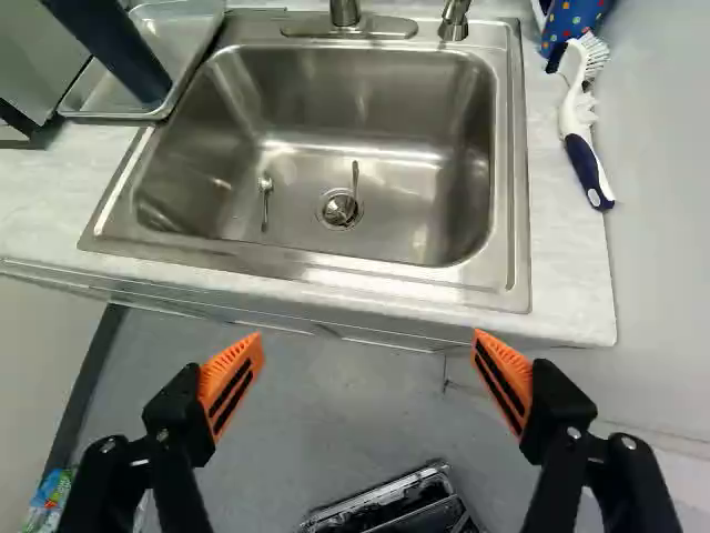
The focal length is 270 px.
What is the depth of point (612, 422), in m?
0.271
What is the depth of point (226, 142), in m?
0.567
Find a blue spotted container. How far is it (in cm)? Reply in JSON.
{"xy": [571, 21], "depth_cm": 35.9}
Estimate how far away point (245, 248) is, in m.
0.357
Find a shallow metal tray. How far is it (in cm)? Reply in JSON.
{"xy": [183, 39], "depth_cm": 51.3}
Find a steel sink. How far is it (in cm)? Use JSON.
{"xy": [333, 121], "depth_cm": 60.5}
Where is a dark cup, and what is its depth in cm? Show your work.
Location: (110, 44)
Opposite edges: (96, 57), (131, 21)
Apparent size = sqrt((131 - 96)^2 + (57 - 21)^2) = 50 px
Actual size ≈ 7.3 cm
Distance = focal length * actual size / apparent size = 270 * 7.3 / 50 = 39.4 cm
